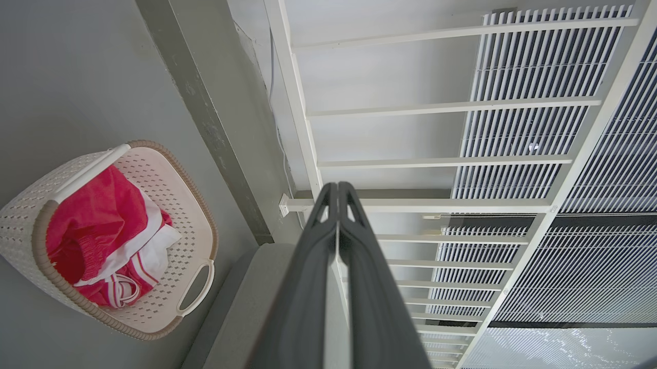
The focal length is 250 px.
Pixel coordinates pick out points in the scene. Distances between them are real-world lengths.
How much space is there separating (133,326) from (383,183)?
3.246 ft

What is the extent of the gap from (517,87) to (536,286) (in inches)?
44.48

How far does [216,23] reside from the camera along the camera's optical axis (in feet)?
2.05

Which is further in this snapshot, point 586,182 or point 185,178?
point 586,182

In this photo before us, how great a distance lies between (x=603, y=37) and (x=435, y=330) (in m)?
1.41

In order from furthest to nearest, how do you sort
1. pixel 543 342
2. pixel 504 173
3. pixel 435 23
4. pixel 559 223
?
pixel 543 342 → pixel 559 223 → pixel 504 173 → pixel 435 23

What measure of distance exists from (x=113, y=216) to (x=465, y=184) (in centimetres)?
102.9

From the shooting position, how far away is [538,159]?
2.457 ft

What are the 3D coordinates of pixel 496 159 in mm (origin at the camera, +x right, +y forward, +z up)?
(521, 768, 50)

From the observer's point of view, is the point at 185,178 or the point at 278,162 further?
the point at 278,162

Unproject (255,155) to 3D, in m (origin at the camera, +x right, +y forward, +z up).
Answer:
(-0.238, 0.815, 0.067)

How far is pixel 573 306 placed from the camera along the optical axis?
4.336ft

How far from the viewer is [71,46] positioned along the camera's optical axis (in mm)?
371

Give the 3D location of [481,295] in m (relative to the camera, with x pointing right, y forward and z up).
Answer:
(0.747, 1.196, -0.590)

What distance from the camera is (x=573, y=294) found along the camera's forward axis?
126.3 cm

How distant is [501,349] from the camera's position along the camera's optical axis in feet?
5.39

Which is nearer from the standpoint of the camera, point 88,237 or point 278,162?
point 88,237

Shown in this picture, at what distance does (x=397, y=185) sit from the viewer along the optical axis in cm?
115.6

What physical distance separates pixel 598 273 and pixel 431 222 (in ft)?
3.01

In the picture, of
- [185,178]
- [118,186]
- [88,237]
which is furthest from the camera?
[185,178]

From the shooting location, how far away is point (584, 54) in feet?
2.12

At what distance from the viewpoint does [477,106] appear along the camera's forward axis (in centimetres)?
64.8

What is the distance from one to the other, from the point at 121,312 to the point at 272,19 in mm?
665
